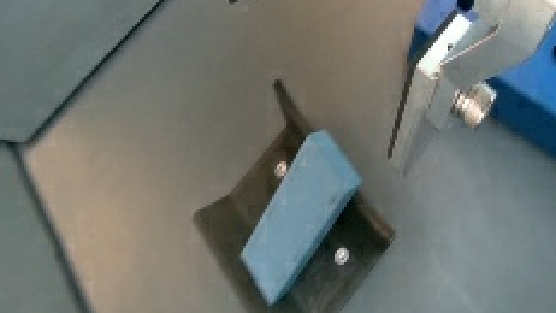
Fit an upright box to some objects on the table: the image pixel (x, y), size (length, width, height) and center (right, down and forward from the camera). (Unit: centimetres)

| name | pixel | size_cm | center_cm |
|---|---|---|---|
| blue plastic block with holes | [321, 181] | [9.5, 4.2, 8.6] | [1.6, 3.3, 29.0] |

